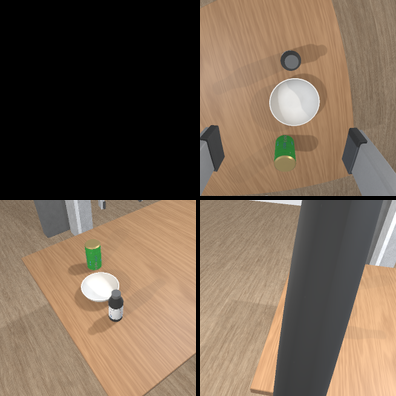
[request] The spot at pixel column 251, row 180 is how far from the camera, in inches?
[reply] 23.3 in
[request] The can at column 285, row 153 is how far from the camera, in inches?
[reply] 16.7 in
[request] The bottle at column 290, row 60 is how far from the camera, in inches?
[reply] 12.9 in
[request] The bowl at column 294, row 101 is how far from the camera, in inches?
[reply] 19.3 in
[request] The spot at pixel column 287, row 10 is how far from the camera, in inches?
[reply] 16.0 in
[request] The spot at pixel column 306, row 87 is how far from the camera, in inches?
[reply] 18.5 in
